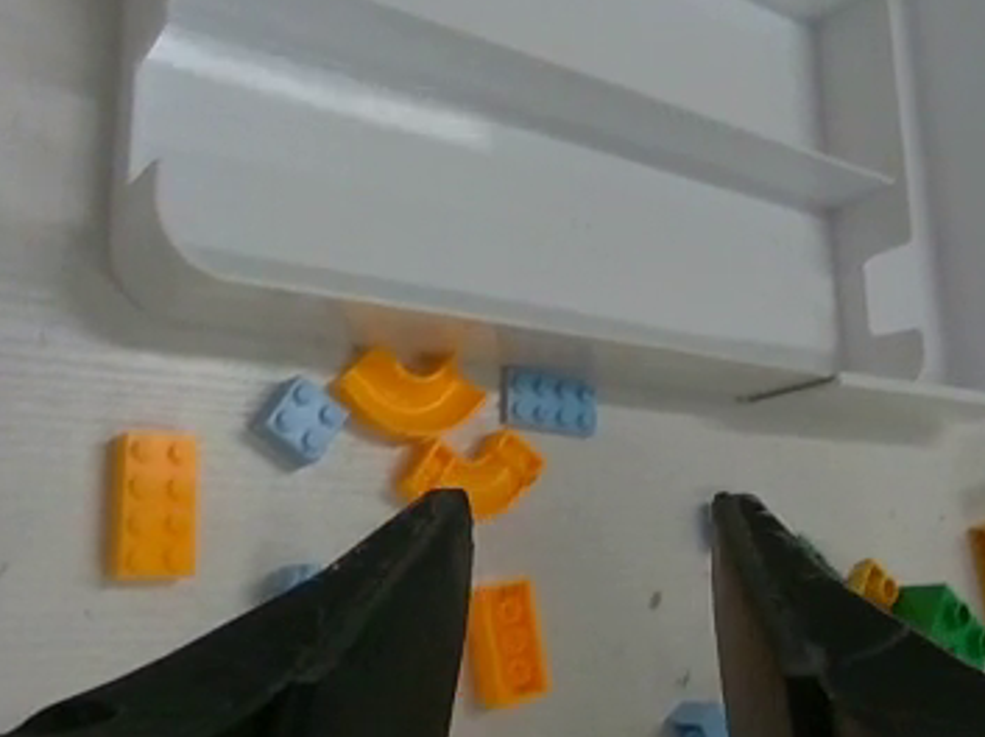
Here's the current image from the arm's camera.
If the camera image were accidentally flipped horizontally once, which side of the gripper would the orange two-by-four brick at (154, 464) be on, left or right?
right
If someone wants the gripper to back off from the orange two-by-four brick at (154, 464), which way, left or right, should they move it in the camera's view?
right
